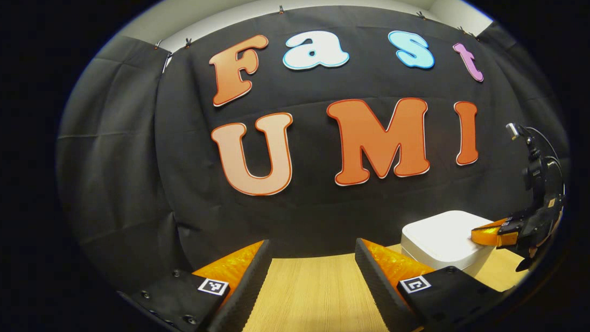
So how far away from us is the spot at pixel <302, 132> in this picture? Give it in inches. Roughly 19.8 in
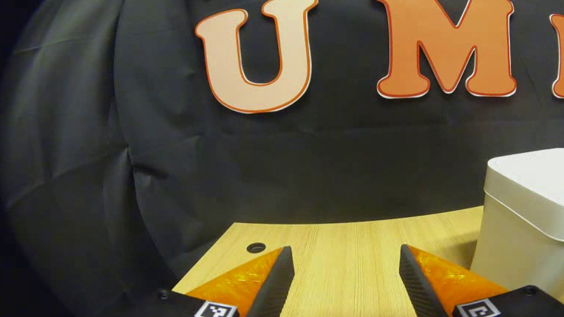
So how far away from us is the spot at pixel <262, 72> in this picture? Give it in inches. Roughly 19.2 in
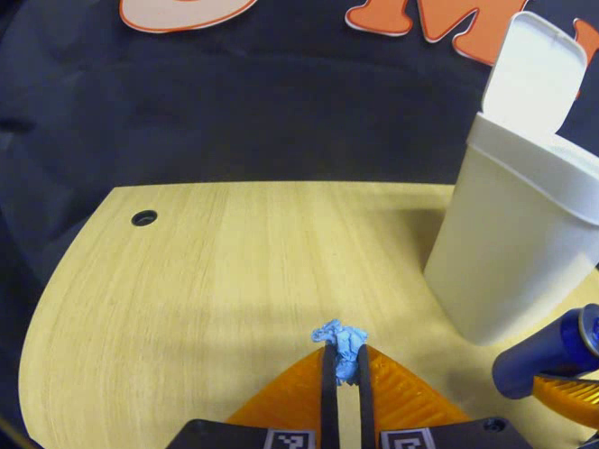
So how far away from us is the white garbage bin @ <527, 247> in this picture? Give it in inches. Roughly 8.0 in
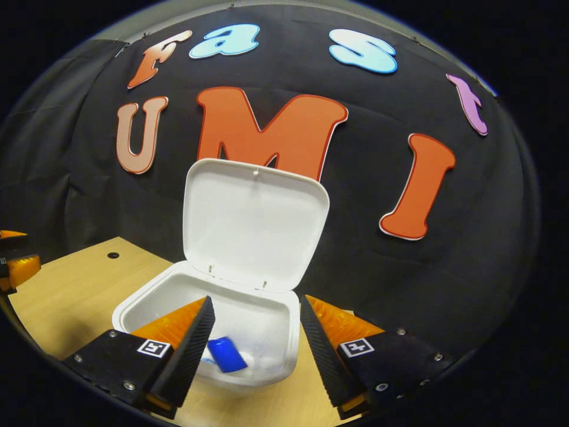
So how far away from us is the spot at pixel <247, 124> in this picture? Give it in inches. Roughly 13.7 in
